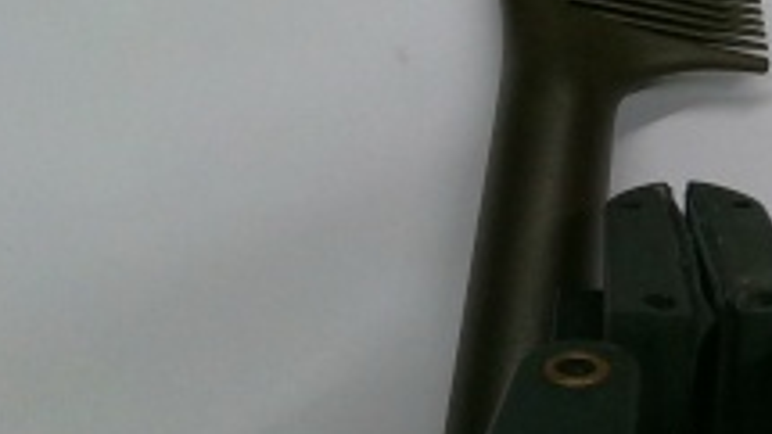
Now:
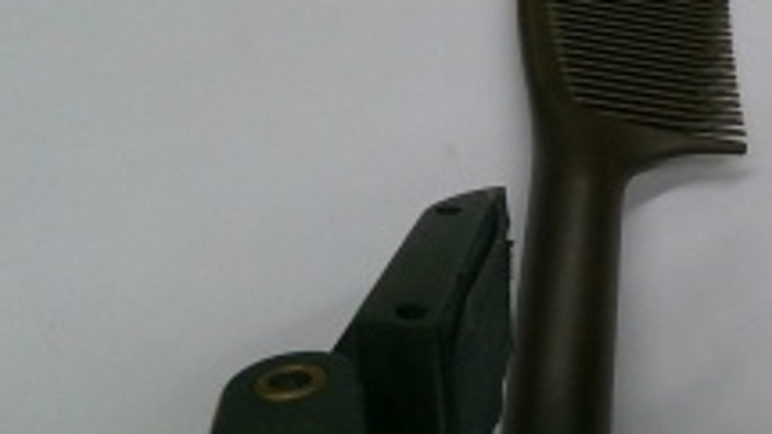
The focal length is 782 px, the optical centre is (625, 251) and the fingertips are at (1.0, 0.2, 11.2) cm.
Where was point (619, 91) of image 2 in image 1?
out of view
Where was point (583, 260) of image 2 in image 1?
[562, 192]
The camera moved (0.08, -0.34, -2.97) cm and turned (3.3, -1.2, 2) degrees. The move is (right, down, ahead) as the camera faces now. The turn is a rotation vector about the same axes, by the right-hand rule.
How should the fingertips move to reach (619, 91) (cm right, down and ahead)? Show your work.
Match in image 1: out of view, so can't triangulate
Depth by eye: about 16.8 cm
Right of the camera = (x - centre x) * depth / focal length = (619 - 625) * 16.8 / 782 = -0.1 cm
Down from the camera = (y - centre y) * depth / focal length = (91 - 251) * 16.8 / 782 = -3.4 cm
Offset = (right, down, depth) - fingertips = (-0.1, -3.4, 16.8) - (1.0, 0.2, 11.2) = (-1.1, -3.6, 5.6) cm
Between the fingers? no
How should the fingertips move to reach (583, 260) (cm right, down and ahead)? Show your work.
Match in image 1: (562, 192)
Lens distortion: small
With the camera's turn undone = (562, 192) rotated by (-3.3, 1.2, -2) degrees = (577, 239)
Shift in y = 239 - 260 = -21 px
Pixels from centre = 239 - 251 = -12 px
Depth = (focal length * move down - pixels from centre * move ahead) / shift = (782 * (-0.34) - (-12) * (-2.97)) / (-21) = (-265.88 - 35.64) / (-21) = -301.52 / (-21) = 14.4 cm
Right of the camera = (x - centre x) * depth / focal length = (583 - 625) * 14.4 / 782 = -0.8 cm
Down from the camera = (y - centre y) * depth / focal length = (260 - 251) * 14.4 / 782 = 0.2 cm
Offset = (right, down, depth) - fingertips = (-0.8, 0.2, 14.4) - (1.0, 0.2, 11.2) = (-1.8, 0.0, 3.2) cm
Between the fingers? no
